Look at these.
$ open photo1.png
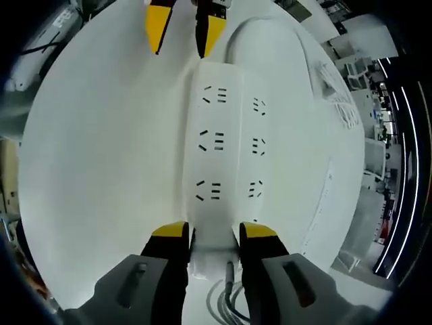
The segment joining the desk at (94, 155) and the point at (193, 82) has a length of one hundred thirty millimetres.
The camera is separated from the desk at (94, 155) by one hundred eleven millimetres.
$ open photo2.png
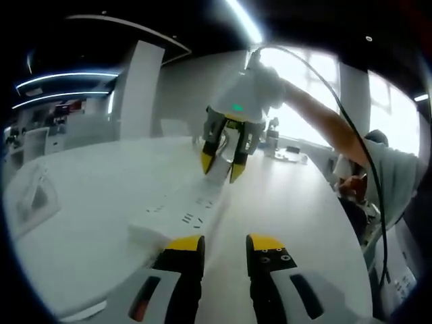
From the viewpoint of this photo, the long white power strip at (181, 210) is one hundred sixty-three millimetres away.
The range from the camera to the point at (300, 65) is one thousand five hundred forty-one millimetres.
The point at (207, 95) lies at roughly two thousand four hundred twenty-five millimetres from the camera.
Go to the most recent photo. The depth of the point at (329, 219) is two hundred twenty-six millimetres.
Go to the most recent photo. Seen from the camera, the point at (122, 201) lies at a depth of one hundred ninety-seven millimetres.
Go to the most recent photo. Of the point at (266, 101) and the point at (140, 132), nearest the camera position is the point at (266, 101).
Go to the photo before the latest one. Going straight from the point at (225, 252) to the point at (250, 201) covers sixty-eight millimetres.
